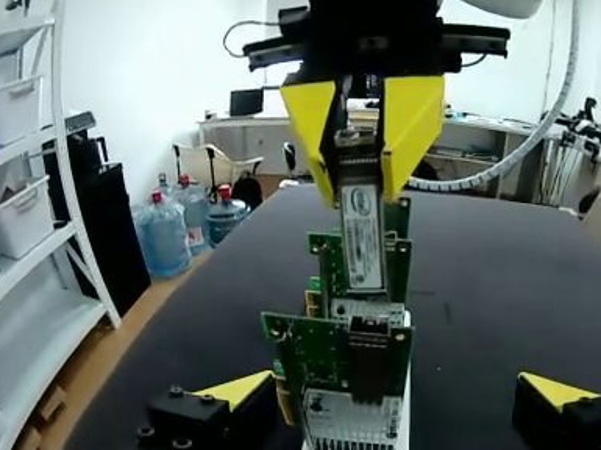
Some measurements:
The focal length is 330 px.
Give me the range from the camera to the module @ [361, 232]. 12 centimeters.
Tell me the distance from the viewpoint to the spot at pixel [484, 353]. 27 centimeters.
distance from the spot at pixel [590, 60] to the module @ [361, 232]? 334 centimeters.
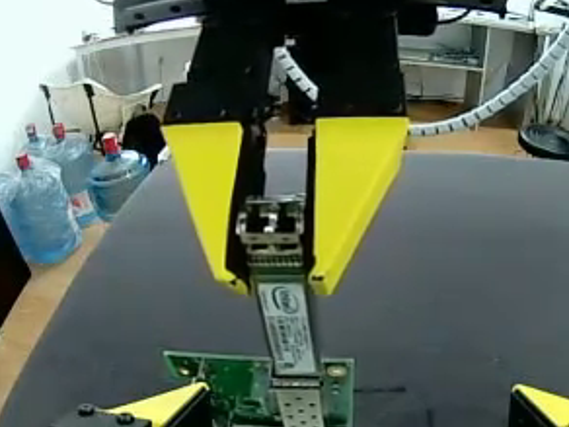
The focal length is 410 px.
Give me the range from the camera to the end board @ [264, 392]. 14 centimeters.
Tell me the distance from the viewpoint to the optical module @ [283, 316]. 12 centimeters.
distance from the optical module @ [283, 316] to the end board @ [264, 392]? 4 centimeters.
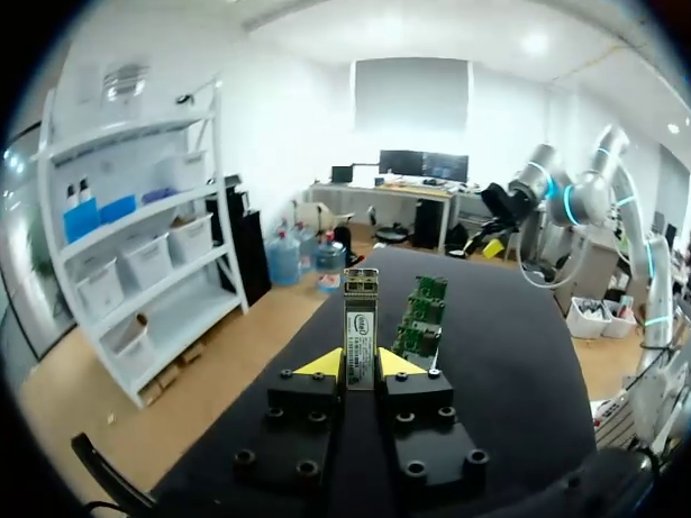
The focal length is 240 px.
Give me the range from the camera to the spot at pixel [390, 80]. 251 centimeters.
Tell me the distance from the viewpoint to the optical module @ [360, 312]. 11 centimeters.
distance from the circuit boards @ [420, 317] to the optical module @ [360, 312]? 30 centimeters.
